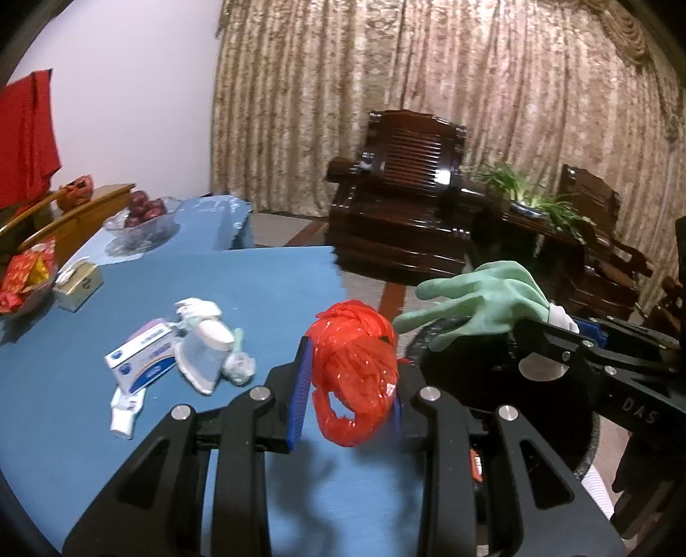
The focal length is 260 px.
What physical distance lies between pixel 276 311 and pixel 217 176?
2472 mm

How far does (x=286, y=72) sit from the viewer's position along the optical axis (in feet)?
5.561

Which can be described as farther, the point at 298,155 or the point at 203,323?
the point at 298,155

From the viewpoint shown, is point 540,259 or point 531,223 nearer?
point 531,223

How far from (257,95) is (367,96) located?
0.996 m

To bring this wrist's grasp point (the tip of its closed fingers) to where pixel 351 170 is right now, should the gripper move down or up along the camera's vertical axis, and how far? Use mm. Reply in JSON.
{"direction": "up", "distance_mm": 605}

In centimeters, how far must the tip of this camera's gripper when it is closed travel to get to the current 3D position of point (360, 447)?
18.5

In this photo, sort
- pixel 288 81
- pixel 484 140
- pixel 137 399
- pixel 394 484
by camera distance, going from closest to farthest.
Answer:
pixel 394 484 < pixel 137 399 < pixel 484 140 < pixel 288 81

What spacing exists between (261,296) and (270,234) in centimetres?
158.6

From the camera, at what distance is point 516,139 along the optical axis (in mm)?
1493

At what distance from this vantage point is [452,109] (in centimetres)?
157.2

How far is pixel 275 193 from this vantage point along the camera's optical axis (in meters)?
2.279

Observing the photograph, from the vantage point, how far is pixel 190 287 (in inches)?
17.91

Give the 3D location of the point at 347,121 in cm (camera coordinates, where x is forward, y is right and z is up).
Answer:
(184.6, 1.4, 128.8)

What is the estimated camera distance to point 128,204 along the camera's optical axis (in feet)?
1.761

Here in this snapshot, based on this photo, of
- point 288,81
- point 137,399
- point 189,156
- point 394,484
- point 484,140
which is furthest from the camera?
point 189,156

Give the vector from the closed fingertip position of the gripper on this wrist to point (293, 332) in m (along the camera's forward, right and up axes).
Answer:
(0.260, -0.079, -0.042)

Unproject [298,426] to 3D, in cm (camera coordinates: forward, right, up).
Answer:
(7.5, -1.5, -4.7)

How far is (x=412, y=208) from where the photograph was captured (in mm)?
1618

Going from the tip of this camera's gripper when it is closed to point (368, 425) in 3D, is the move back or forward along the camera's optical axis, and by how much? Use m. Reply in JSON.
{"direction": "back", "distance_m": 0.051}

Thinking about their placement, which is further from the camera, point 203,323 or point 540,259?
point 540,259

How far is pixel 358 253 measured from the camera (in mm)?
1454

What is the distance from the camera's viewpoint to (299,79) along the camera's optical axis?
68.08 inches

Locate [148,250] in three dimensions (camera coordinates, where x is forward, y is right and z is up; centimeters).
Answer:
(58.2, -54.4, 8.7)

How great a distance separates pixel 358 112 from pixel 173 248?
5.859 feet

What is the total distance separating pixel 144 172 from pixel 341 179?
5.166 ft

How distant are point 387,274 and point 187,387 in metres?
1.367
